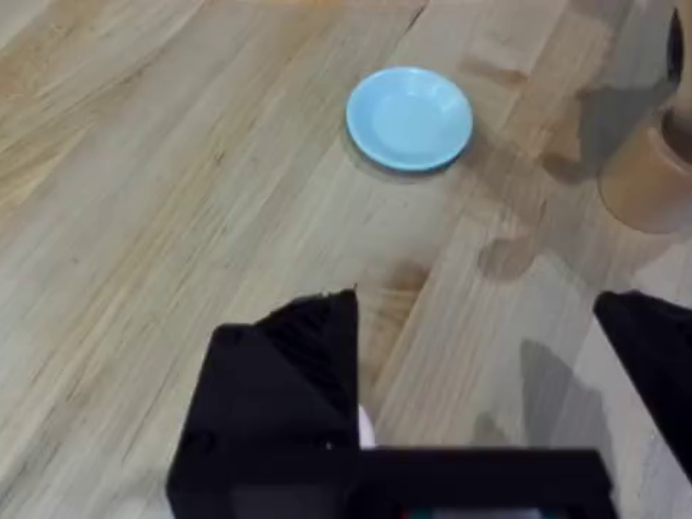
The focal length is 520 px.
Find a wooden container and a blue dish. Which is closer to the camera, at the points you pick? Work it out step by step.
Wooden container: at (672, 170), depth ≈ 27.1 cm
Blue dish: at (410, 110), depth ≈ 34.0 cm
Depths: 27.1 < 34.0
Closer to the camera: wooden container
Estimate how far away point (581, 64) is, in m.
0.368
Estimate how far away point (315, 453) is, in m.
0.097
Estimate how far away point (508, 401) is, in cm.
27.3
